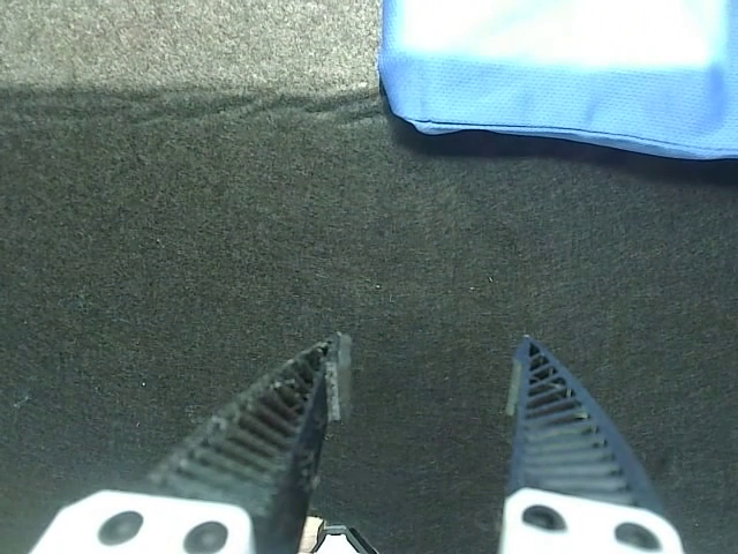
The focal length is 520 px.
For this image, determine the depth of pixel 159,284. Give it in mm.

around 236 millimeters

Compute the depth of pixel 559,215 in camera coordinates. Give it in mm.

around 223 millimeters

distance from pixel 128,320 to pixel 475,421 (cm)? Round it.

around 17 centimeters

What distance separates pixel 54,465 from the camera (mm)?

around 269 millimeters

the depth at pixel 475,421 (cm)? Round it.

around 25 centimeters

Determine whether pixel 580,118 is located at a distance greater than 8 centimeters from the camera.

yes

